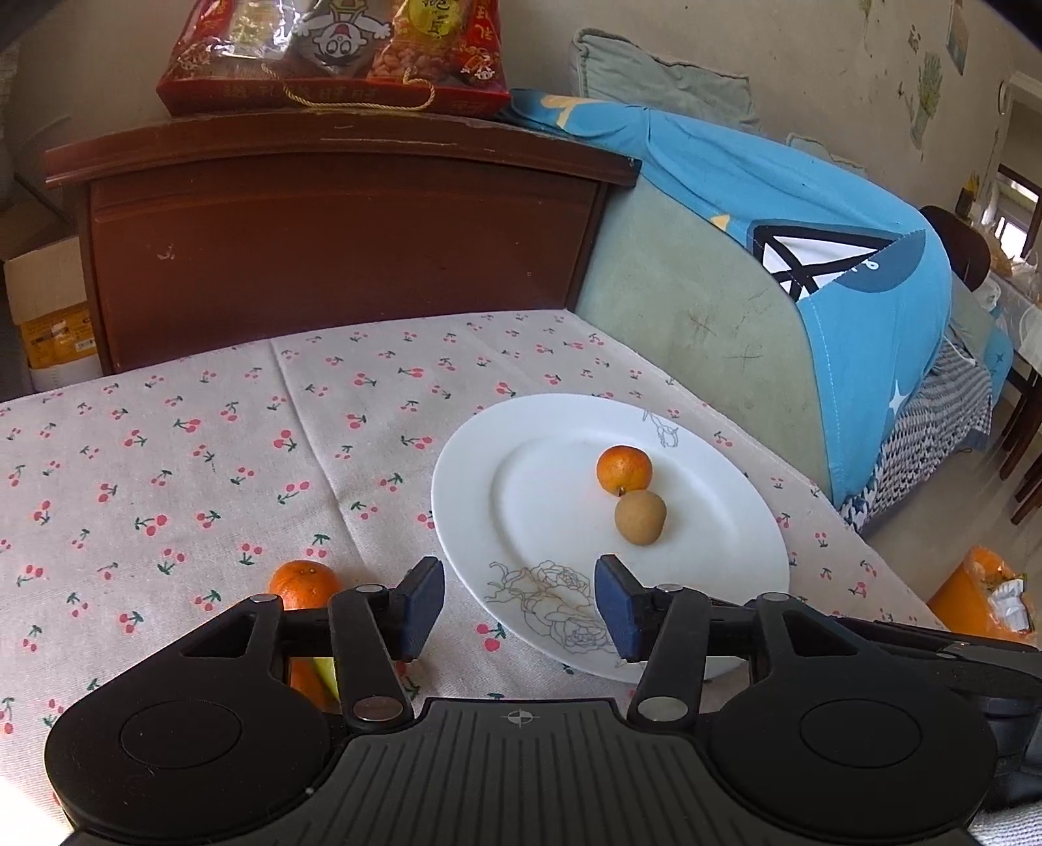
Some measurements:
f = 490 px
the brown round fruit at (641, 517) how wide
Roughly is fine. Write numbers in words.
Three centimetres.
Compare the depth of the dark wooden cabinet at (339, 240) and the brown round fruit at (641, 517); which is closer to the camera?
The brown round fruit.
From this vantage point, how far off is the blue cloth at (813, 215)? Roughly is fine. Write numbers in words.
Twenty-six centimetres.
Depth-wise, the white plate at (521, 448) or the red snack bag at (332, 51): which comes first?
The white plate.
